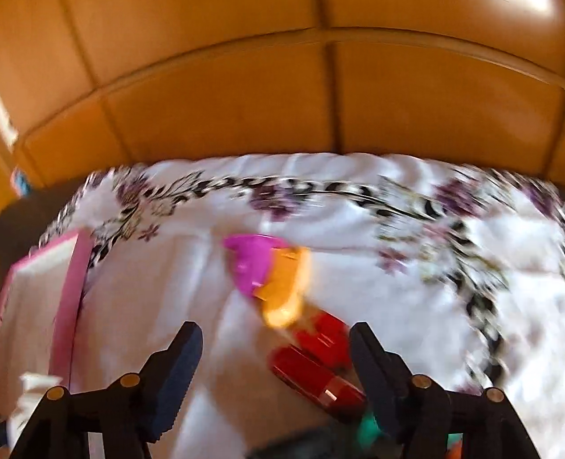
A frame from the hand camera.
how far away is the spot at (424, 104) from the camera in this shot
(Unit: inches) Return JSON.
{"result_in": 12.1}

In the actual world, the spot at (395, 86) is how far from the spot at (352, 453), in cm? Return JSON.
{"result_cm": 38.2}

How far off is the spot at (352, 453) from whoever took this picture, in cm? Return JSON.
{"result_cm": 11.0}

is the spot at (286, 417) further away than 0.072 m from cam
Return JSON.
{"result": true}

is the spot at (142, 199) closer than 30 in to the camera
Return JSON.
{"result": true}

